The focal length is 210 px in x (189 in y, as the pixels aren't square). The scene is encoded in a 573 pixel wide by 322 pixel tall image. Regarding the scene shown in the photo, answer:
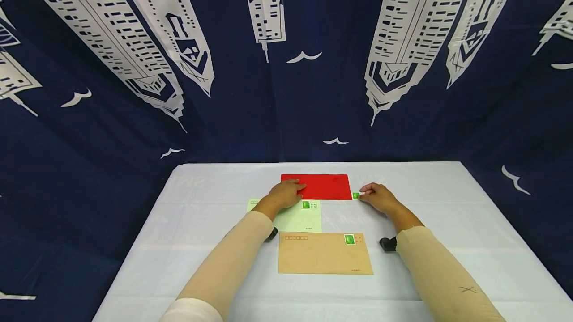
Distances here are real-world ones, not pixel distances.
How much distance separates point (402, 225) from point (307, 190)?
28.1 cm

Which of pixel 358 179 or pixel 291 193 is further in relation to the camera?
pixel 358 179

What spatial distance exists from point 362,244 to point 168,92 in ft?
2.114

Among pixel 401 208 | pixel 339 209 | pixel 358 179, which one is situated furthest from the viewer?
pixel 358 179

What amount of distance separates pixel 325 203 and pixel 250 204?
0.751 ft

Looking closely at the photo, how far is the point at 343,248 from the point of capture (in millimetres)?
539

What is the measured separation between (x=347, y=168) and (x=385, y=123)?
204mm

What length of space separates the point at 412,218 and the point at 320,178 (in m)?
0.294

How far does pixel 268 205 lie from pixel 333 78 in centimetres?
37.3

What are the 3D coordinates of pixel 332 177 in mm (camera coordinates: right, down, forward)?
(171, 60, 707)

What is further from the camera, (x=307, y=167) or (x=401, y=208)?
(x=307, y=167)

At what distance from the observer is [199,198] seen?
26.52 inches

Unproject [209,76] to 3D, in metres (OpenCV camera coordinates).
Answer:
(-0.159, -0.211, 0.477)

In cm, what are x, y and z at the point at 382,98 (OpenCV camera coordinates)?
(25.9, -17.8, 54.3)

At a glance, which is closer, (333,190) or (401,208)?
(401,208)

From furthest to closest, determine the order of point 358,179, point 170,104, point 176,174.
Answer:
point 176,174 → point 358,179 → point 170,104

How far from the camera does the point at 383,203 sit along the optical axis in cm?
53.7

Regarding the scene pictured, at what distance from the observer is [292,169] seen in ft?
2.420

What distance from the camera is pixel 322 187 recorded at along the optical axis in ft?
2.224

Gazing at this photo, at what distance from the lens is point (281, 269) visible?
514 millimetres

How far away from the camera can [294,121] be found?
61.6cm

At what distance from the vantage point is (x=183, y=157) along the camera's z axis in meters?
0.768

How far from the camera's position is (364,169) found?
725mm
